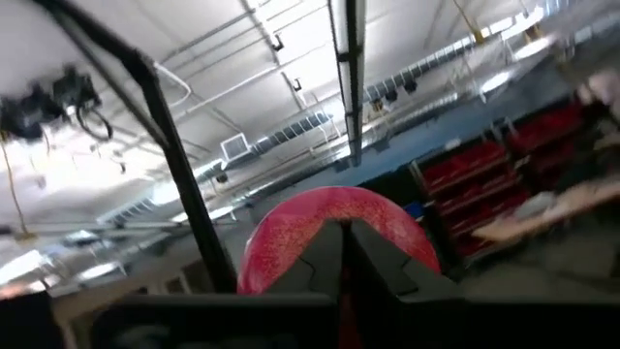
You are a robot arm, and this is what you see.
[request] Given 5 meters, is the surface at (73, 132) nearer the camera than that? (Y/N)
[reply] Y
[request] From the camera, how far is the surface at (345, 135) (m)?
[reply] Its depth is about 4.82 meters.
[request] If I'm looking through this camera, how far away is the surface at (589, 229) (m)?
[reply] Close to 3.51 meters.
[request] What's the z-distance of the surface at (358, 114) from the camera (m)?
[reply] It's about 3.30 meters away.
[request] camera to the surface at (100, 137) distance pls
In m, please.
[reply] Roughly 2.54 meters from the viewpoint.
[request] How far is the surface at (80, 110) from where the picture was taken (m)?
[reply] I'd estimate 2.31 meters.
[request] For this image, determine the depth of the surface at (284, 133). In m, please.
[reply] About 4.21 meters from the camera.
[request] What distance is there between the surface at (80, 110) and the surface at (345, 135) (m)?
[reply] I'd say 3.37 meters.
